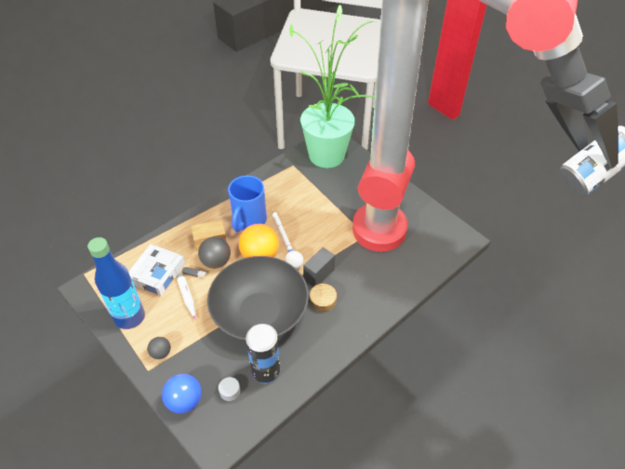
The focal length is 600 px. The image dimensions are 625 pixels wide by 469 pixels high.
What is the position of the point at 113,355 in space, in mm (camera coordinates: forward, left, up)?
(1167, 374, -229)

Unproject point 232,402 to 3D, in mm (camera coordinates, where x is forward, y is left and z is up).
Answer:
(1107, 143, -305)

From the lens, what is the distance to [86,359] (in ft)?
6.896

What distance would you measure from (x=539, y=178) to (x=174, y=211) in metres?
1.598

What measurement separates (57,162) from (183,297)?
1.741 metres

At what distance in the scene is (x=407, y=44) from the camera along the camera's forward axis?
940 millimetres

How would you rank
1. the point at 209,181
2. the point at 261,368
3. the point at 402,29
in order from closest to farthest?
the point at 402,29
the point at 261,368
the point at 209,181

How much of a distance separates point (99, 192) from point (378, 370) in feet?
4.542

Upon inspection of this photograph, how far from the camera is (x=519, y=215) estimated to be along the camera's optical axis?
8.234 ft

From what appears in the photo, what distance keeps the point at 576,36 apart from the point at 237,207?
0.727 m

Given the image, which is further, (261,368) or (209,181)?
(209,181)

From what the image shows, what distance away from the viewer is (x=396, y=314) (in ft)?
4.002

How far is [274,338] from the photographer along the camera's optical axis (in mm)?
1038

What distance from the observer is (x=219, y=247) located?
4.093 feet

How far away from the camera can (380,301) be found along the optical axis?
4.071 feet

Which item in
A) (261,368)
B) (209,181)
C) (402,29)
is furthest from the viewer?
(209,181)

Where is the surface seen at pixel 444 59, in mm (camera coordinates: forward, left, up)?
(2717, -600, 800)

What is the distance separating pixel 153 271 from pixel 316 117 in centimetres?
51.3

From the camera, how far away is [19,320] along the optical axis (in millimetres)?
2199

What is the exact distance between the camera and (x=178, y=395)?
3.445ft

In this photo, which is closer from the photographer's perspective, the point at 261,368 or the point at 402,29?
the point at 402,29

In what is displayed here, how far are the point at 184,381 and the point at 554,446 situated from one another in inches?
54.00
